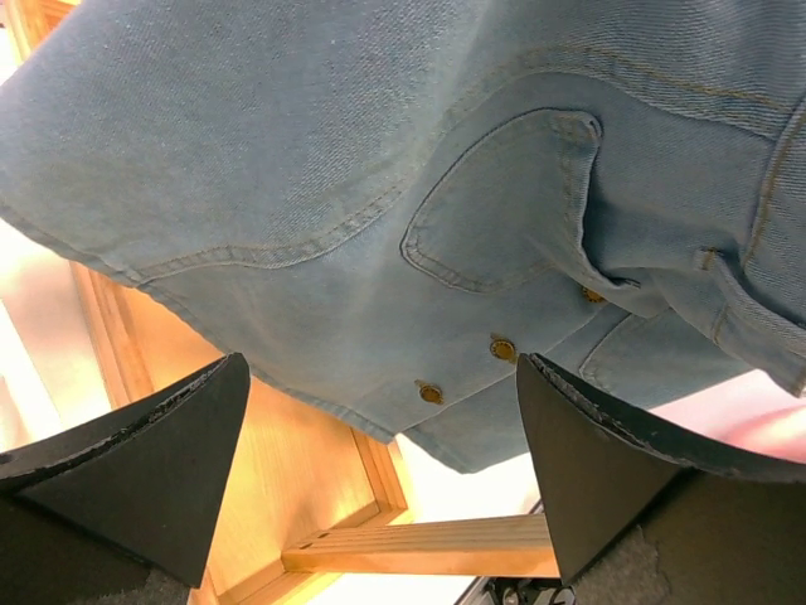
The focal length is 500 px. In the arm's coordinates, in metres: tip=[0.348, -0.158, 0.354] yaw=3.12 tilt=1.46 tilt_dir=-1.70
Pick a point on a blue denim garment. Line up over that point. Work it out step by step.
Blue denim garment: pixel (544, 126)
Going straight down, the gripper lands at: (85, 494)
Offset right in the image ≈ 0.023 m
Offset up in the image ≈ 0.079 m
Image right, in the arm's axes = (cos(yaw), sin(yaw)) = (cos(3.12), sin(3.12)) = (-1.000, 0.022)
Image up, in the arm's axes = (-sin(yaw), cos(yaw)) = (-0.022, -1.000)
Move = offset right × image right + offset up × image up = 0.023 × (-1.000, 0.022) + 0.079 × (-0.022, -1.000) = (-0.025, -0.078) m
Target = tip + move = (0.348, -0.158) + (-0.025, -0.078) = (0.323, -0.236) m
Distance to move = √((-0.025)² + (-0.078)²) = 0.082 m
Lined up to begin with (within 0.02 m)? 0.082 ≥ 0.02, so no
